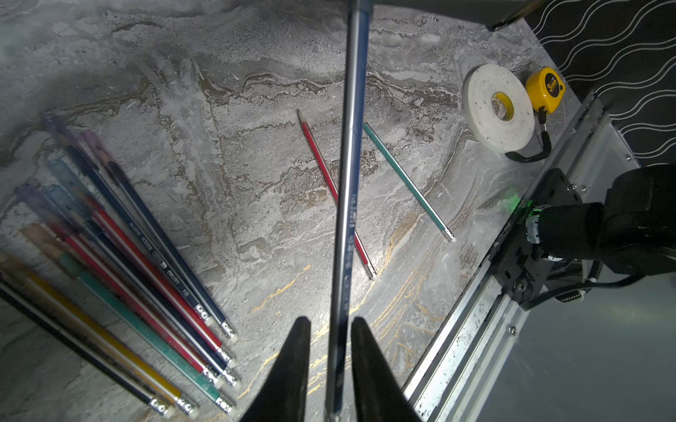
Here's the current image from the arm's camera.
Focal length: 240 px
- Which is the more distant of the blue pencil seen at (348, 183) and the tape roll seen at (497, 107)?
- the tape roll
